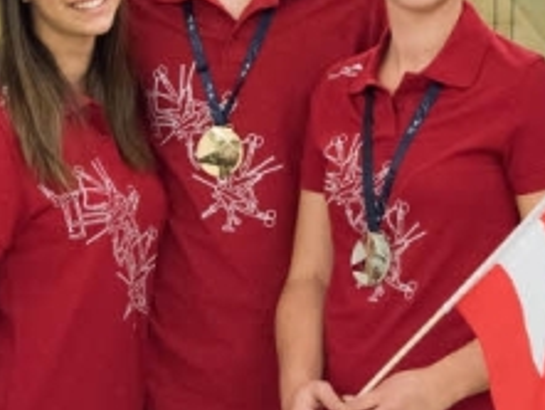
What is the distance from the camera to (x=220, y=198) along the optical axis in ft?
7.49

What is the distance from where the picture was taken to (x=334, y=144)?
2139 millimetres

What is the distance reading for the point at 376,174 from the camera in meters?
2.09

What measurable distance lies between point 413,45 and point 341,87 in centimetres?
12

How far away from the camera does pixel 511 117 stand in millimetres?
2068

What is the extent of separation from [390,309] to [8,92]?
2.04 ft

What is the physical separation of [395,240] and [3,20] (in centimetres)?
65

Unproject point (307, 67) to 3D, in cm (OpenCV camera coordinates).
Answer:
(5, -20, 232)

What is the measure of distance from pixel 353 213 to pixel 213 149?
0.89 feet

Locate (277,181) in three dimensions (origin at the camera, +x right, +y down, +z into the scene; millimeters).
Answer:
(7, -34, 2281)

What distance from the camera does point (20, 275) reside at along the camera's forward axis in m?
2.19

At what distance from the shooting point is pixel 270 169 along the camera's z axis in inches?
89.8

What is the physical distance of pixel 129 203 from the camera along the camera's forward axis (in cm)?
221

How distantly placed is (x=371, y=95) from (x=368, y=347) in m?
0.34

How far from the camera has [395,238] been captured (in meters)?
2.07

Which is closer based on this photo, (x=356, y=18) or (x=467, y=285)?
(x=467, y=285)

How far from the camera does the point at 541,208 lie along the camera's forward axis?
196 centimetres

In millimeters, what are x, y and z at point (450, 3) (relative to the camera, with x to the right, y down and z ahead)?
(243, -275, 2125)

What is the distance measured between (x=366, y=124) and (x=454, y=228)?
0.62 ft
